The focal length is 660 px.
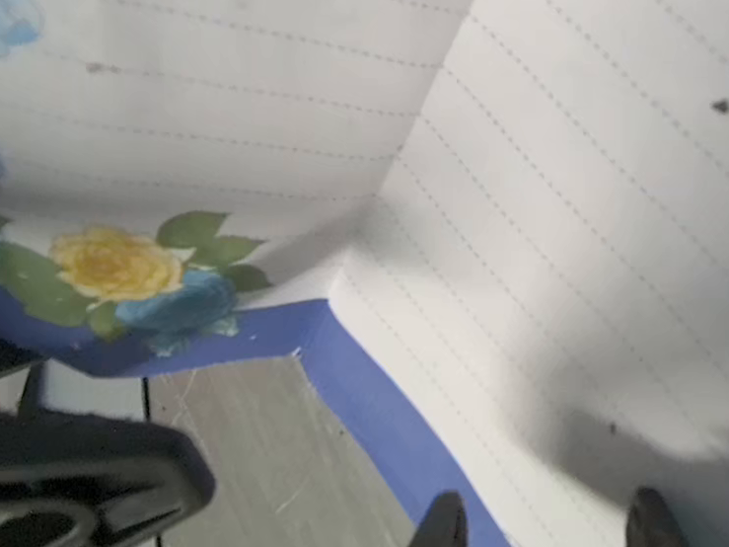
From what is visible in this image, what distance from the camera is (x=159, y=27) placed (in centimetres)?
8.2

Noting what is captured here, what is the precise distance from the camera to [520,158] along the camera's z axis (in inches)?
3.59

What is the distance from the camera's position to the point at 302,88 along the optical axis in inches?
3.61

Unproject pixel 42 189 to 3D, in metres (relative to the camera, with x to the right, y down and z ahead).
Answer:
(-0.040, -0.012, 0.101)

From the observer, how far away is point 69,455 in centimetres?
10.3

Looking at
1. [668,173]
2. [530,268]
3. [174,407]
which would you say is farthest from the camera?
[174,407]

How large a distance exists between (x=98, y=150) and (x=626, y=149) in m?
0.067

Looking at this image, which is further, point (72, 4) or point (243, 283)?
point (243, 283)

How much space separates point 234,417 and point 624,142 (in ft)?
0.443

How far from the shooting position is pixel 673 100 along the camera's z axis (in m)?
0.071

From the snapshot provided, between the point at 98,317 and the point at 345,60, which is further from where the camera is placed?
the point at 98,317

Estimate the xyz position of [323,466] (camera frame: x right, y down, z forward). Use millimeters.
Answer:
(-7, 38, 164)

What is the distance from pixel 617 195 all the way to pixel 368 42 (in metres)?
0.038

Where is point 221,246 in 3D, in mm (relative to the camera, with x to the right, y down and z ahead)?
(-21, -5, 115)

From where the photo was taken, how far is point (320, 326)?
14.7 cm

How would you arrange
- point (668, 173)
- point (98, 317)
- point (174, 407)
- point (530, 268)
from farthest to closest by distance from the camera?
point (174, 407), point (98, 317), point (530, 268), point (668, 173)

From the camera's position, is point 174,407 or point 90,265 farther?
point 174,407

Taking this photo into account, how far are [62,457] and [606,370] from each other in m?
0.071

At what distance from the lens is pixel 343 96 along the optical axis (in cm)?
9.4

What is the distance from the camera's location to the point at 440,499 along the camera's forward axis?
97 mm

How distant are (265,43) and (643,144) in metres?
0.049

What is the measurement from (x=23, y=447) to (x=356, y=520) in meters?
0.077

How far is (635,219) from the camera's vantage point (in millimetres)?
81
